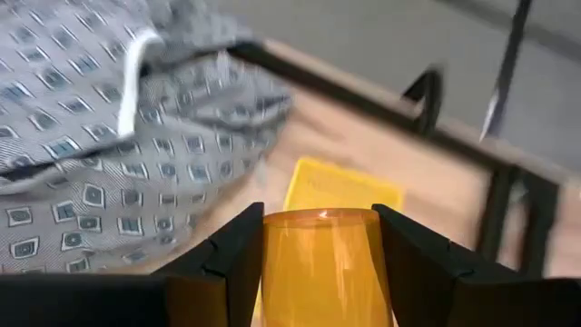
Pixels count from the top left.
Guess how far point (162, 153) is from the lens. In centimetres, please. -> 26.6 centimetres
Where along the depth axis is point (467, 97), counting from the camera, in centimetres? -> 146.9 centimetres
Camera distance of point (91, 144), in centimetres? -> 23.3 centimetres
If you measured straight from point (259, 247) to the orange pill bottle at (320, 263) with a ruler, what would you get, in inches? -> 0.8 inches
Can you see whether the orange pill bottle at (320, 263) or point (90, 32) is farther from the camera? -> Point (90, 32)
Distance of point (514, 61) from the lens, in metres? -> 1.575 metres
